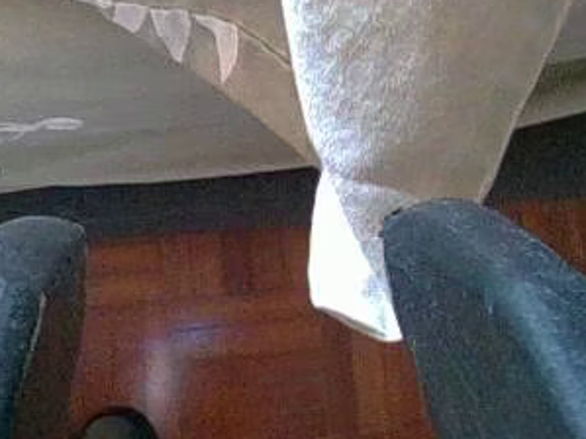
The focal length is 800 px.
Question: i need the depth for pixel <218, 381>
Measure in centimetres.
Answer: 75 centimetres

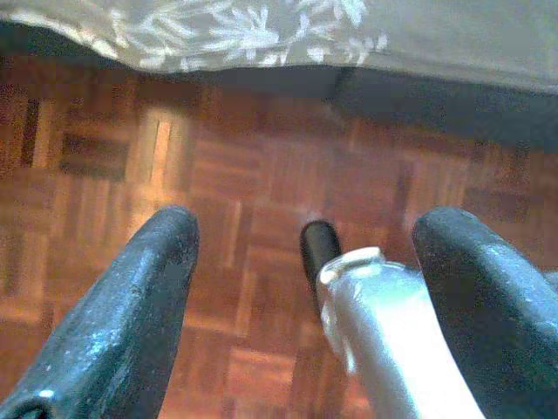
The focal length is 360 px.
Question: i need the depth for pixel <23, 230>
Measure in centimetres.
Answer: 68 centimetres

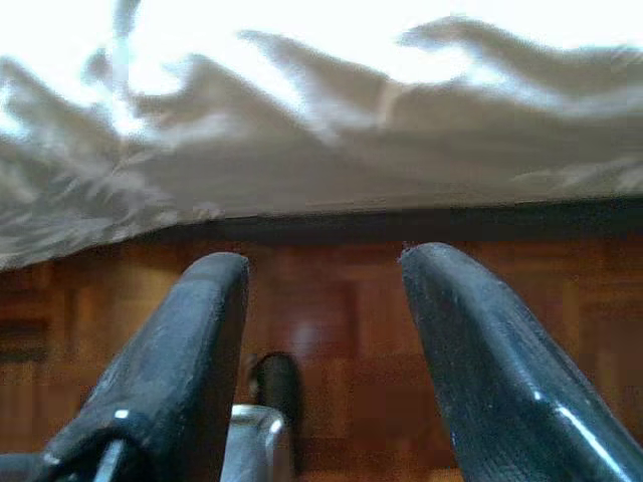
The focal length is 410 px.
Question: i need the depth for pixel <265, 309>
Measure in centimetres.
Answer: 73 centimetres

